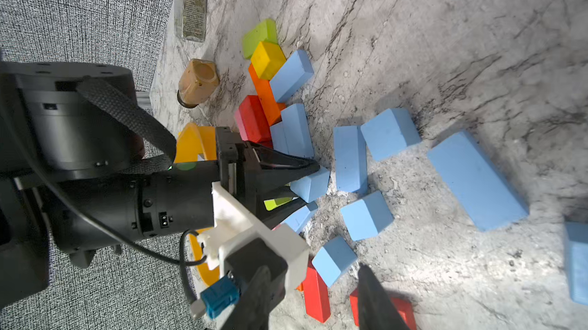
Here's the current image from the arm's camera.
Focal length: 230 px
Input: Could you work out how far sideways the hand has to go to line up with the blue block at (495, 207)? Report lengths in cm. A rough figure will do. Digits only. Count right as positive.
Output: 11
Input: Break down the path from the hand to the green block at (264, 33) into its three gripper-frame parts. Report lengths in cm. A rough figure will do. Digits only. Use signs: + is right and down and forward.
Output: [-7, -8, 26]
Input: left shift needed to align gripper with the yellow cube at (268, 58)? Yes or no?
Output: Yes.
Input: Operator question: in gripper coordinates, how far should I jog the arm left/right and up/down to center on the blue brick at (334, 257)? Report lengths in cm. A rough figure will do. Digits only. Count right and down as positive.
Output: [2, 11]
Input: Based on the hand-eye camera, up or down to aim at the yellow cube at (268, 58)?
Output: up
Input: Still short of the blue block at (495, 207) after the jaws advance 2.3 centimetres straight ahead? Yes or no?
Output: Yes.
